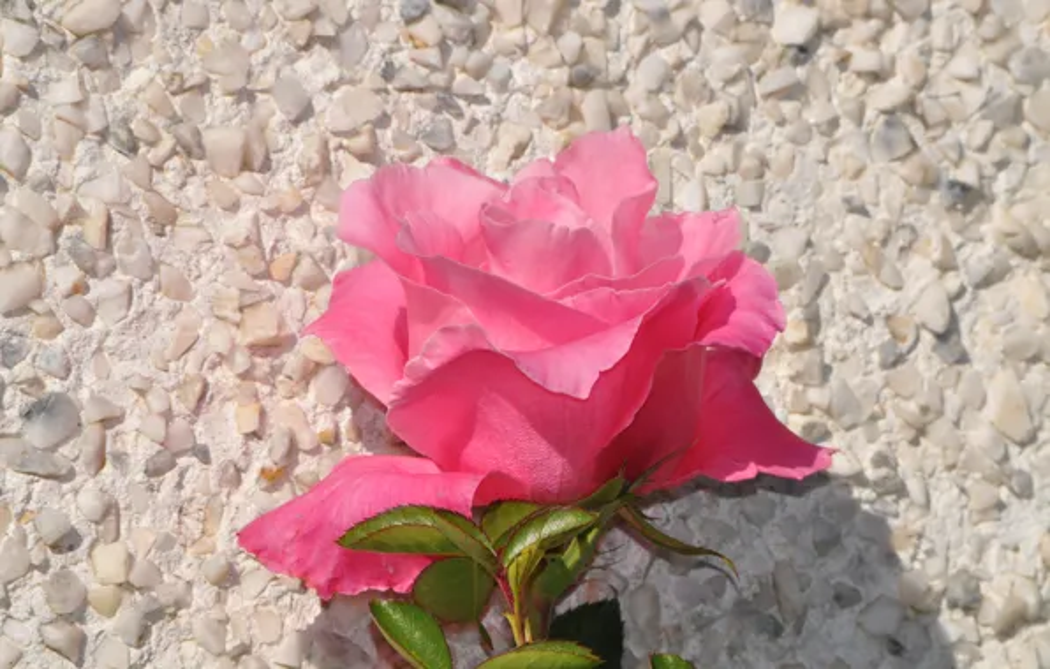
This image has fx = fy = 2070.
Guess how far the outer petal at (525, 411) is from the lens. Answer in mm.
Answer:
353 millimetres
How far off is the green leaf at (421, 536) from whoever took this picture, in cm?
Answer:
35.0 centimetres
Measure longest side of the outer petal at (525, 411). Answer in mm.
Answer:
52 millimetres
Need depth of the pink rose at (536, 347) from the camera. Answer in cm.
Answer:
34.6 centimetres
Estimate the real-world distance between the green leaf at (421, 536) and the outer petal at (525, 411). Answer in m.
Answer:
0.028 metres
